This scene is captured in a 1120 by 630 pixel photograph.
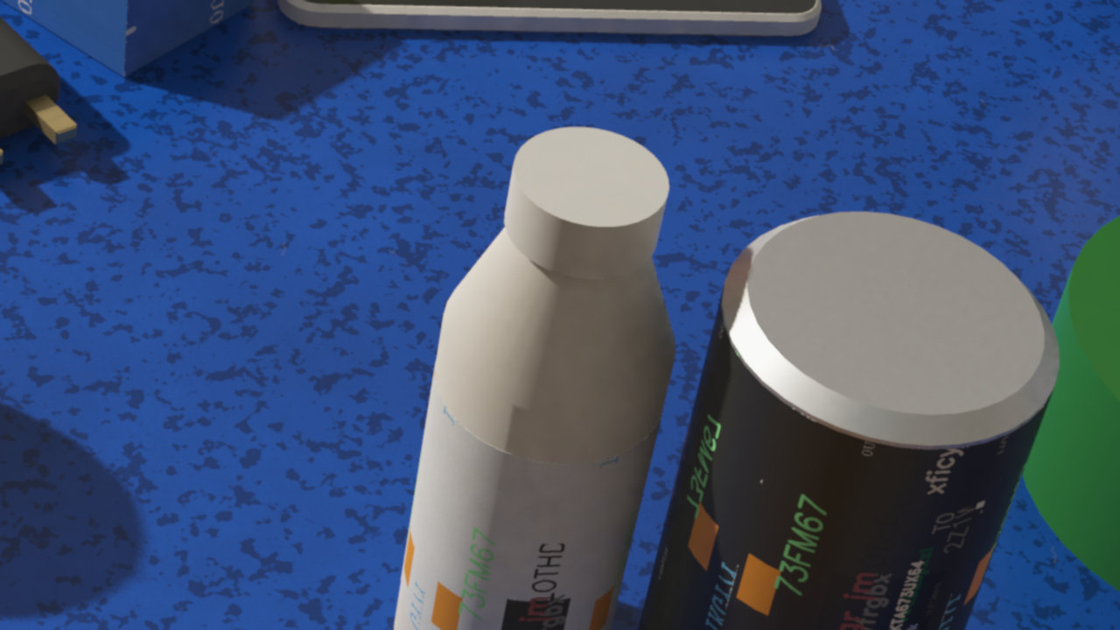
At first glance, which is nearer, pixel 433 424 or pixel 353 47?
pixel 433 424

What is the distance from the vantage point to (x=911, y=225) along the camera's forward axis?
53.4 centimetres

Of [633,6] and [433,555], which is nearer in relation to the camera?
[433,555]

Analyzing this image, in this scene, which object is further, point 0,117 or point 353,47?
point 353,47

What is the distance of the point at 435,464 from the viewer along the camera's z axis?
548 millimetres

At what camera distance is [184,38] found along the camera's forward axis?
2.440 ft

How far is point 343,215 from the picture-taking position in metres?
0.701

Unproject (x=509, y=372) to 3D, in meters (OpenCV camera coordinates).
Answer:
(-0.010, 0.011, 0.520)

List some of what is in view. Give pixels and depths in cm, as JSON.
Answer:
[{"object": "bottle", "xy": [545, 399], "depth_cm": 51.9}]

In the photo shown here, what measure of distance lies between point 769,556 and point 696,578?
25 millimetres

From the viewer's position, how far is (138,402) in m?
0.638

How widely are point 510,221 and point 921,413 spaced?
0.283ft

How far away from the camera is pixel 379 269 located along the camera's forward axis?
68.7cm

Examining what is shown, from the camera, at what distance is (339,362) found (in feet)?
2.161

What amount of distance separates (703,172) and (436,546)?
0.687 feet

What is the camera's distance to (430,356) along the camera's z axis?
0.665m

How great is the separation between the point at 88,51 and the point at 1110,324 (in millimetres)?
287

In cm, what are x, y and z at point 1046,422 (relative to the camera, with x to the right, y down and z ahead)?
(11.8, 2.6, 65.0)
